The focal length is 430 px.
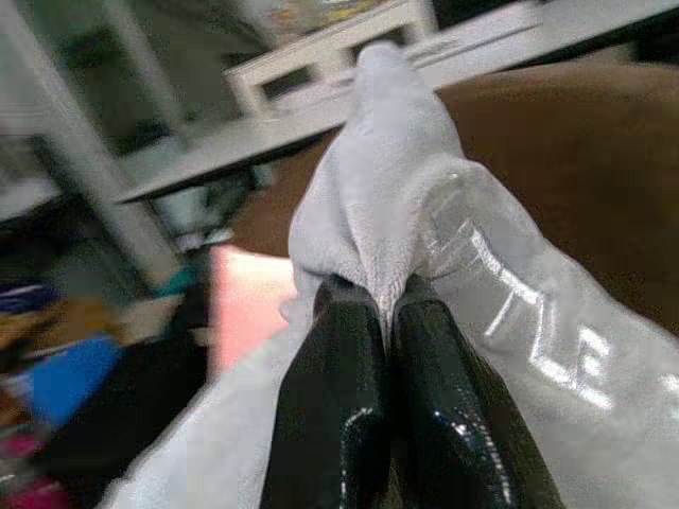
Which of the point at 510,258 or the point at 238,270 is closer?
the point at 510,258

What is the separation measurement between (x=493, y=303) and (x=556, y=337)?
0.019 m

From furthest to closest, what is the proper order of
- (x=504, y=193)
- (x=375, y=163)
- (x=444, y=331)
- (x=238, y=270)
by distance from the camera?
(x=238, y=270), (x=504, y=193), (x=375, y=163), (x=444, y=331)

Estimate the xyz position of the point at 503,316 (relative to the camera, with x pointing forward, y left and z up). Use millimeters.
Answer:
(122, -47, -19)

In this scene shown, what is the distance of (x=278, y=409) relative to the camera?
6.5 centimetres

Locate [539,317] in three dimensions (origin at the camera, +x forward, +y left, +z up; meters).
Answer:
(0.122, -0.058, -0.019)

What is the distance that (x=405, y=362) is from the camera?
6.9 centimetres

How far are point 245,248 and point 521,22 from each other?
824 mm

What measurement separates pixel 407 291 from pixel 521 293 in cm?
5.7

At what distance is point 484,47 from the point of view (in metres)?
0.996

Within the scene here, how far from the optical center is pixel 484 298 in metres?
0.123

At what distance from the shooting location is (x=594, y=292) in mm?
137

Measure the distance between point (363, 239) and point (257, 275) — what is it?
60.0cm

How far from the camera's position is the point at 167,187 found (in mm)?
1044

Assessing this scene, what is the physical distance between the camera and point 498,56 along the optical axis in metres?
0.859

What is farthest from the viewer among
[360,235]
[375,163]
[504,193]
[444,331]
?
[504,193]

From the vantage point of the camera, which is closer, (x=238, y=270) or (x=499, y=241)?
(x=499, y=241)

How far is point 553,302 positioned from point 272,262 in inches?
23.20

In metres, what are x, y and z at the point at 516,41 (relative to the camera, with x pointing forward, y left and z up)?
(0.916, -0.383, 0.447)

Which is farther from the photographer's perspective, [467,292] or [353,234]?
[467,292]

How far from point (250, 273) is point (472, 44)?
80.0 cm

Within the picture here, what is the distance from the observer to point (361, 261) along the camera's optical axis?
0.293ft

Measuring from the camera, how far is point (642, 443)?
106mm
